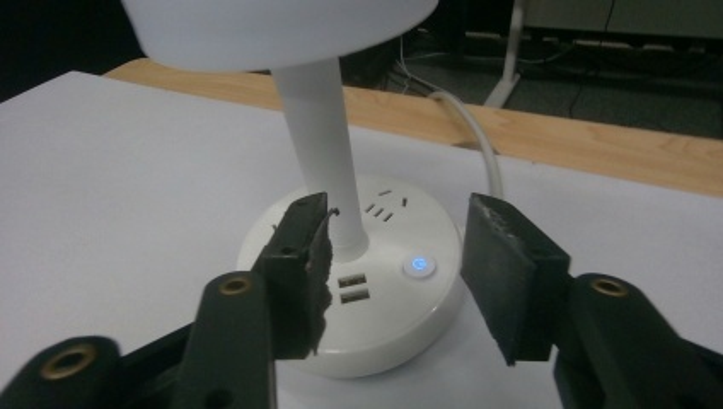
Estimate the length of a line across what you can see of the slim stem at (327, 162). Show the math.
Real size ≈ 2.1 cm
Opposite edges: (300, 168), (352, 157)
Apparent size = √((352 − 300)² + (168 − 157)²) = 53 px
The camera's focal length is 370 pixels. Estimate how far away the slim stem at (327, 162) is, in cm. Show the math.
Depth = focal length × real size ÷ apparent size = 370 × 2.1 ÷ 53 = 14.7 cm
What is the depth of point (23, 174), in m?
0.33
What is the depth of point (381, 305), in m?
0.17
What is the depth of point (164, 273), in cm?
23.1
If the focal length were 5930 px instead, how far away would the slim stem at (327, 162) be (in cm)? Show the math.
Depth = focal length × real size ÷ apparent size = 5930 × 2.1 ÷ 53 = 235.0 cm
